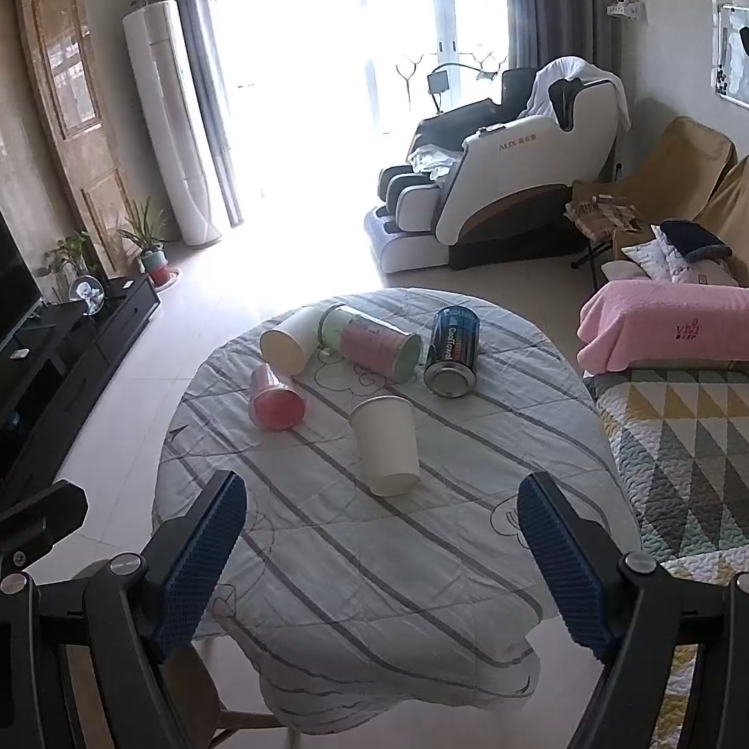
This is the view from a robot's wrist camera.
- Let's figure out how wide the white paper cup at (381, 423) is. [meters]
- To fit around the white paper cup at (381, 423), the fingers should spread 0.06m.
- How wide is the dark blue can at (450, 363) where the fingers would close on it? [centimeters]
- The physical width of the dark blue can at (450, 363) comes out to 6cm.
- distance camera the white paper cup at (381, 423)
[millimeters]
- From where the picture was taken, the white paper cup at (381, 423) is about 438mm away.
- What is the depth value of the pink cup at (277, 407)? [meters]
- The pink cup at (277, 407) has a depth from the camera of 0.50m.
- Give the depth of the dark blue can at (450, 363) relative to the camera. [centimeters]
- Along the camera's viewing axis, the dark blue can at (450, 363) is 50cm out.
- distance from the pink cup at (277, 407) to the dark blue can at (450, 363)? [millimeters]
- Between the pink cup at (277, 407) and the dark blue can at (450, 363), the distance is 213mm.
